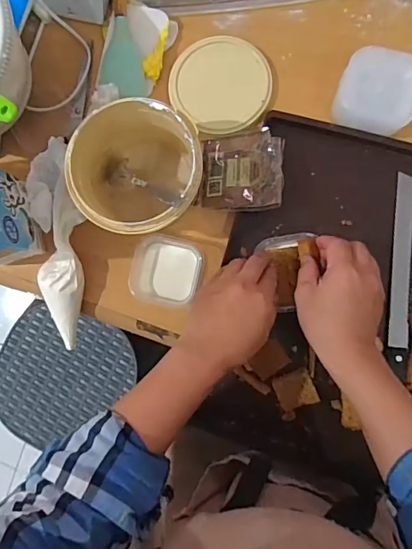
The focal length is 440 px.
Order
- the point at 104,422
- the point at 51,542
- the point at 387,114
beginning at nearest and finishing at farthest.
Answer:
1. the point at 51,542
2. the point at 104,422
3. the point at 387,114

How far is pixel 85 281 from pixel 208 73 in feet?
0.985

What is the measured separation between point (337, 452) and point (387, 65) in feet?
1.385

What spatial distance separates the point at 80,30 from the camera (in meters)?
0.532

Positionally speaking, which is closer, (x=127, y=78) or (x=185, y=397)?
(x=185, y=397)

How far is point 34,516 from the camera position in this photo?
308mm

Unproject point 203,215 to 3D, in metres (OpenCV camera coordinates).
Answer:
(-0.003, -0.072, 0.525)

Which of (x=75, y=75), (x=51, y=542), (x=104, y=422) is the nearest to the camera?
(x=51, y=542)

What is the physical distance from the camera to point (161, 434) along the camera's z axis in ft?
1.251

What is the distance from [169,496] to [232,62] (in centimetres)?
47.2

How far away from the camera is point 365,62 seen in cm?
48.4

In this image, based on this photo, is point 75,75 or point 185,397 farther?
point 75,75

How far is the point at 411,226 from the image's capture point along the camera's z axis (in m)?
0.518

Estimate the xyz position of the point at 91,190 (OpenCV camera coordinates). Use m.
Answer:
(-0.124, -0.091, 0.458)

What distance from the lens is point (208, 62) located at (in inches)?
20.84

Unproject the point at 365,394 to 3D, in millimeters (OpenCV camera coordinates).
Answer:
(128, 95, 389)

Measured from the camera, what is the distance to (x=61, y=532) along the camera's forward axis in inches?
12.02

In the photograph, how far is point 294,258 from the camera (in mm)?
489

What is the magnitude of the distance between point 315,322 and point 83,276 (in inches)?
10.33

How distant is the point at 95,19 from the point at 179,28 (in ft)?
0.362

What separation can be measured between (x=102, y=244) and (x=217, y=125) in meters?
0.201

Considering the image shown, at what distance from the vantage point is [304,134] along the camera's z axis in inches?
20.51

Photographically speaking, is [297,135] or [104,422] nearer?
[104,422]
